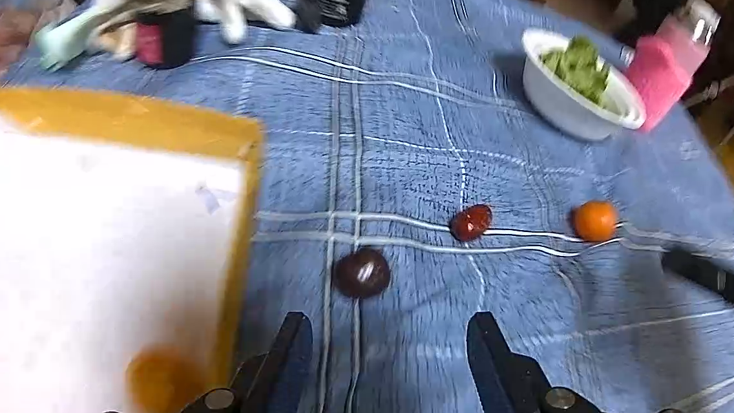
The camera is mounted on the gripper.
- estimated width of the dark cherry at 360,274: 2.8 cm
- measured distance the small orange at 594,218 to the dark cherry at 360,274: 18.0 cm
